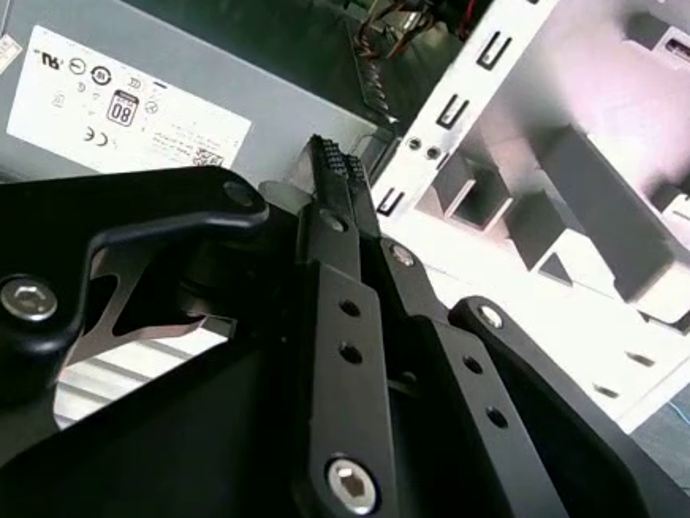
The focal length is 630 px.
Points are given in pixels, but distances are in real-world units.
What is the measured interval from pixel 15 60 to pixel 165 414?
0.571 ft

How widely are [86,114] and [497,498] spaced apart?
18.7 cm

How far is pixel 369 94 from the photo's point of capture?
0.24 metres

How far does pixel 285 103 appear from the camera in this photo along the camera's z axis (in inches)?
8.24

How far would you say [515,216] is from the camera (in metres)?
0.42

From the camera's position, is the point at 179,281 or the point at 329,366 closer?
the point at 329,366

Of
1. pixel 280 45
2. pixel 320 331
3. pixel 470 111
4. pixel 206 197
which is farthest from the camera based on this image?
pixel 280 45

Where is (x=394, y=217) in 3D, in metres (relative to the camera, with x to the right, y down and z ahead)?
(0.017, -0.015, 0.222)

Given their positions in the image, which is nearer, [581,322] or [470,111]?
[470,111]

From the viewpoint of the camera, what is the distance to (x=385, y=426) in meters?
0.07

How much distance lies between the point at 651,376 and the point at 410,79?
37.3cm

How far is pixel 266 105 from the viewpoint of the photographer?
0.686 ft

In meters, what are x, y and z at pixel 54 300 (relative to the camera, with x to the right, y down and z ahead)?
(-0.035, 0.005, 0.072)

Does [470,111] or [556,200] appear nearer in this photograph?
[470,111]

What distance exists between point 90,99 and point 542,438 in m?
0.17

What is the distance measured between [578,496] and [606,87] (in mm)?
330

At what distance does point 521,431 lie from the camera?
0.287 feet

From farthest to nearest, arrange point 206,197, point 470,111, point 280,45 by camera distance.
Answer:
point 280,45, point 470,111, point 206,197

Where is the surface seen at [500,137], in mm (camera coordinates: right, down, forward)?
(94, -75, 389)

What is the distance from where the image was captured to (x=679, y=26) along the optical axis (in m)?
0.35

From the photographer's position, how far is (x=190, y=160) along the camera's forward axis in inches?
8.63

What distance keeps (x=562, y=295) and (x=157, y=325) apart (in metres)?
0.41

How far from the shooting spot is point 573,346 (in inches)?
19.72
